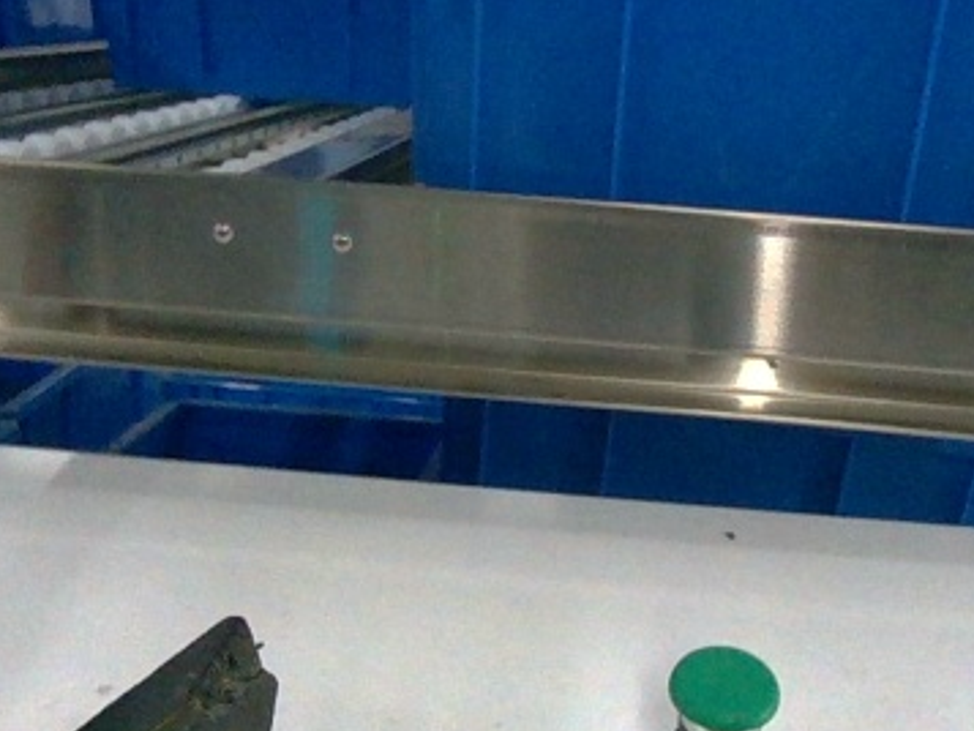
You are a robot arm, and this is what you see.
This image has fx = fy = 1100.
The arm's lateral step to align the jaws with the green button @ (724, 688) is 0.023 m to the right.
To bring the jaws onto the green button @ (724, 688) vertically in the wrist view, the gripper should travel 0.199 m down.
